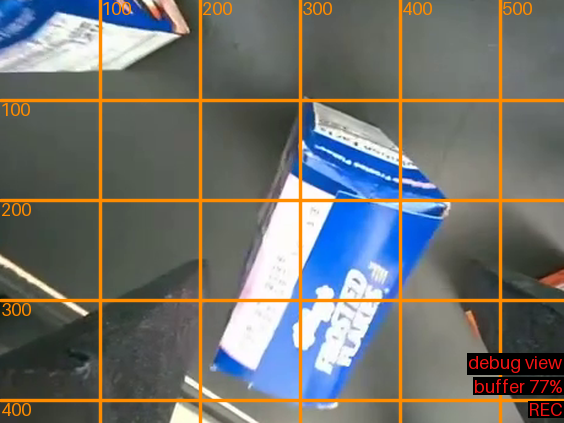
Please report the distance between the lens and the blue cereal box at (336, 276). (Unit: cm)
10.0

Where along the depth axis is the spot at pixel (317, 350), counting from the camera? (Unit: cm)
10.8

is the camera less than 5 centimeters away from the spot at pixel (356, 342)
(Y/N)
N

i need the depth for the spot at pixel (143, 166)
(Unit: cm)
23.1

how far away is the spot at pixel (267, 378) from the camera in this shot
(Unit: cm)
11.2

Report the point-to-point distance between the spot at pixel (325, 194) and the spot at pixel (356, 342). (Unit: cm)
4.4

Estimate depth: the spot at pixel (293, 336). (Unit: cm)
10.7

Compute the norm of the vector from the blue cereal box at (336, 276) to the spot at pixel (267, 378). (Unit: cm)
3.7

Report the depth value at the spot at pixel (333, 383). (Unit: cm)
11.3

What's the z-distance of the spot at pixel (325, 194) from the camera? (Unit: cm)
9.4

